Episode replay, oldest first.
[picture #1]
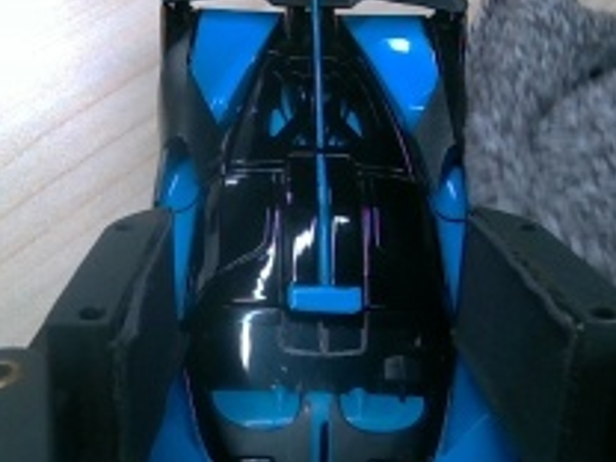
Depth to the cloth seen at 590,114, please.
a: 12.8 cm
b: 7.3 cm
a: 12.8 cm
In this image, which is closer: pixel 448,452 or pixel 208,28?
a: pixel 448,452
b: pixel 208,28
a: pixel 448,452
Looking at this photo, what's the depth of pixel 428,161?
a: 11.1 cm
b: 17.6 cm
a: 11.1 cm
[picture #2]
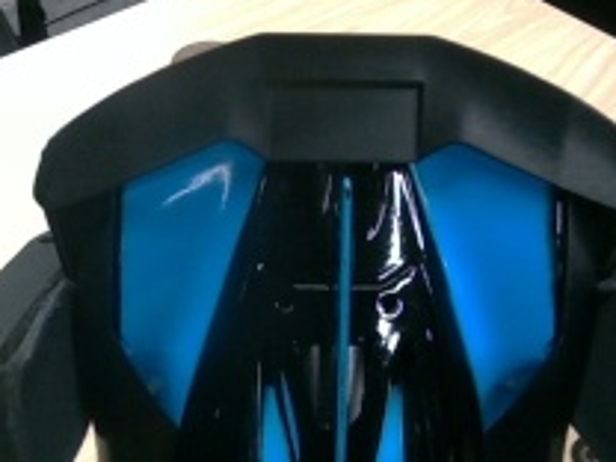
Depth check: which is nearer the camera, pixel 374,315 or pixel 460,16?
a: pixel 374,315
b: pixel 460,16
a: pixel 374,315
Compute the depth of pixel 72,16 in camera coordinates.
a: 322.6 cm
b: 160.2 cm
b: 160.2 cm
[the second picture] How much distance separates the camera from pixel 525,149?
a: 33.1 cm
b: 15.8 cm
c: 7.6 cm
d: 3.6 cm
c: 7.6 cm
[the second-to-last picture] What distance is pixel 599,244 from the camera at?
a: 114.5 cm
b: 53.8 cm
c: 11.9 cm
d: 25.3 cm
c: 11.9 cm
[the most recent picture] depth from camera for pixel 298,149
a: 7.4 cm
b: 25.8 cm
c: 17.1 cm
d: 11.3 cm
a: 7.4 cm
